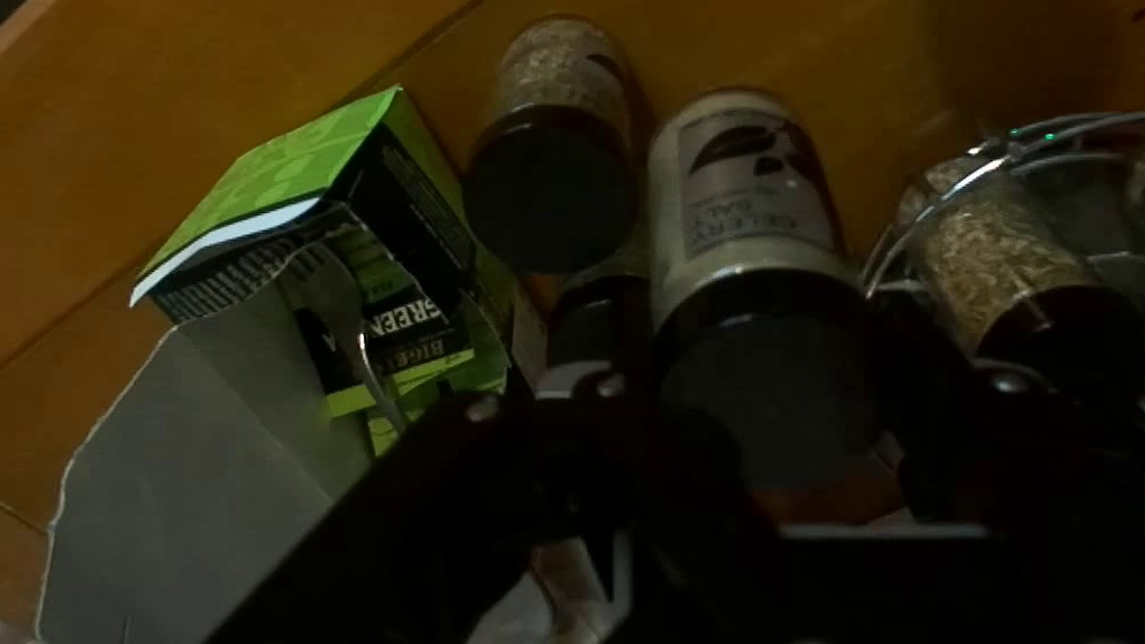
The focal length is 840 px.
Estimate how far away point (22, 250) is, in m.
0.33
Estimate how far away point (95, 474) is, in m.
0.21
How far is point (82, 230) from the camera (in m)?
0.32
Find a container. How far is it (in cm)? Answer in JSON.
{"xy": [552, 179], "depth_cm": 21.3}
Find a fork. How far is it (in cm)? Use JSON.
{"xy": [321, 277], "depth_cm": 28.5}
